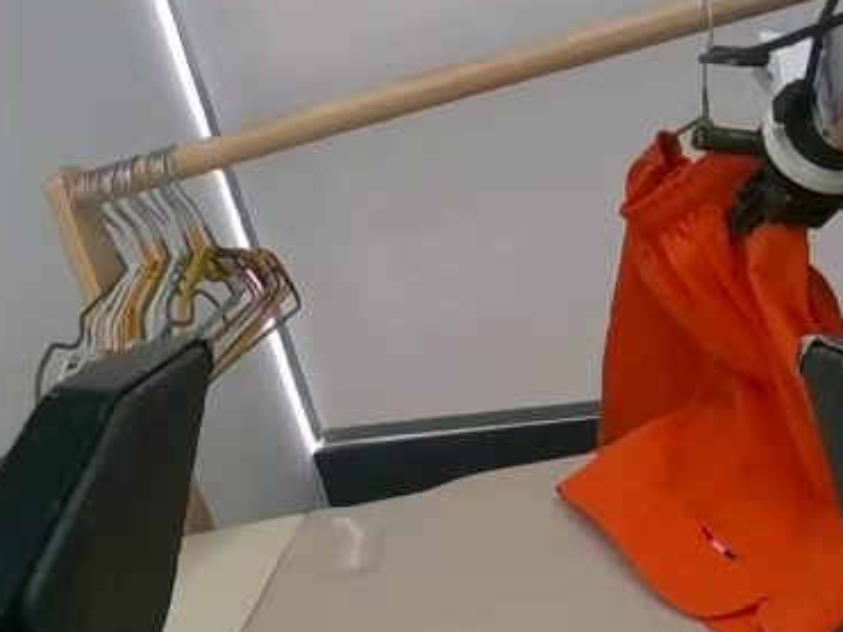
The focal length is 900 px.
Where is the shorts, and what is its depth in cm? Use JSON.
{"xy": [723, 389], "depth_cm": 65.2}
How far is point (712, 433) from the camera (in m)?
0.633
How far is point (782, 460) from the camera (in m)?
0.560
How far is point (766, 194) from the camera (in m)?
0.503
